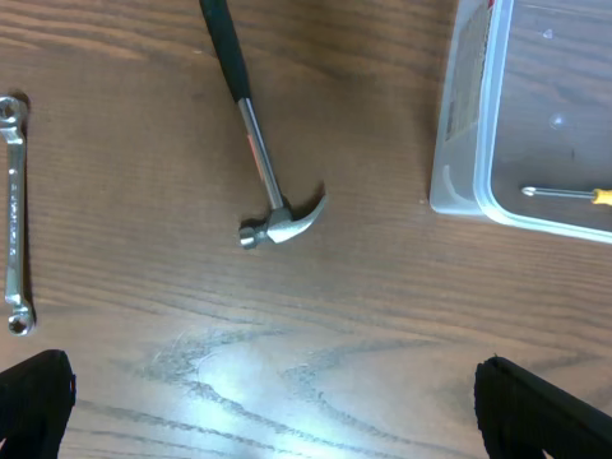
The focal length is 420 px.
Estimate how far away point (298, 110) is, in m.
0.298
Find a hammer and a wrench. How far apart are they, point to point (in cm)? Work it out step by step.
Hammer: pixel (279, 228), depth: about 28.3 cm
Wrench: pixel (10, 107), depth: about 29.1 cm
Difference in the image plane: about 20.9 cm
Depth difference = 29.1 - 28.3 = 0.8 cm
Straight-line distance = sqrt(difference in the image plane^2 + depth difference^2) = sqrt(20.9^2 + 0.8^2) = 20.9 cm
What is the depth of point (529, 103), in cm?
29.9
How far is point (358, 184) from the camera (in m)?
0.297
